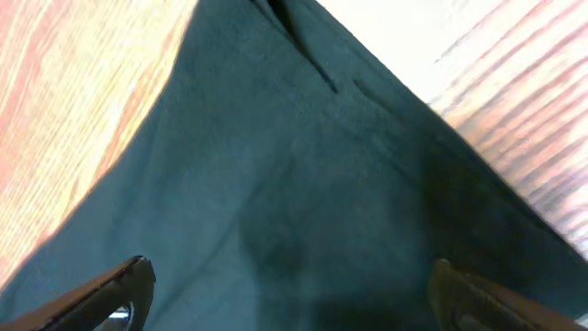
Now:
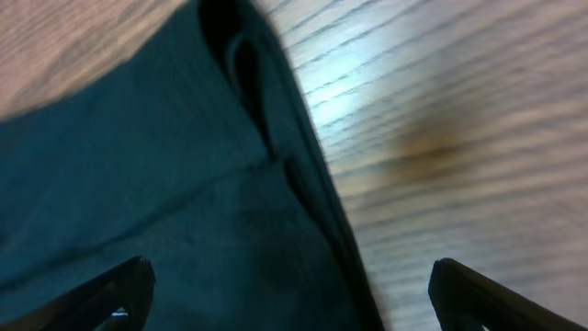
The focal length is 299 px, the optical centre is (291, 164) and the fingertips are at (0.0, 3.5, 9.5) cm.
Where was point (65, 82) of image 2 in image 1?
[131, 132]
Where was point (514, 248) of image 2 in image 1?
out of view
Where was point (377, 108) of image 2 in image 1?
out of view
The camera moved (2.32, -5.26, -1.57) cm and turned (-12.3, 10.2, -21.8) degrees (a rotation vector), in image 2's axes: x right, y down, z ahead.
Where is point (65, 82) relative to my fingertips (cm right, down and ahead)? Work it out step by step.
Same point in image 1: (131, 132)
Lens distortion: small
With the camera's turn undone = (131, 132) rotated by (12.3, -10.2, 21.8) degrees = (82, -24)
Disparity in y = -24 - 82 = -106 px
Pixels from centre = -24 - 164 = -188 px
Depth = (focal length * move down - pixels from centre * move ahead) / disparity = (299 * (-5.26) - (-188) * (-1.57)) / (-106) = (-1572.74 - 295.16) / (-106) = -1867.9 / (-106) = 17.6 cm
Right of the camera ≈ -13.5 cm
Down from the camera ≈ -4.9 cm
Offset = (right, down, depth) - fingertips = (-13.5, -4.9, 17.6) - (0.0, 3.5, 9.5) = (-13.5, -8.4, 8.1) cm
Would the fingertips close on that exact spot? no
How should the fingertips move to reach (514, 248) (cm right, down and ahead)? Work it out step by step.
Same point in image 1: out of view, so can't triangulate
Depth ≈ 13.1 cm
Right of the camera = (x - centre x) * depth / focal length = (514 - 291) * 13.1 / 299 = 9.8 cm
Down from the camera = (y - centre y) * depth / focal length = (248 - 164) * 13.1 / 299 = 3.7 cm
Offset = (right, down, depth) - fingertips = (9.8, 3.7, 13.1) - (0.0, 3.5, 9.5) = (9.8, 0.2, 3.6) cm
Would the fingertips close on that exact spot? no
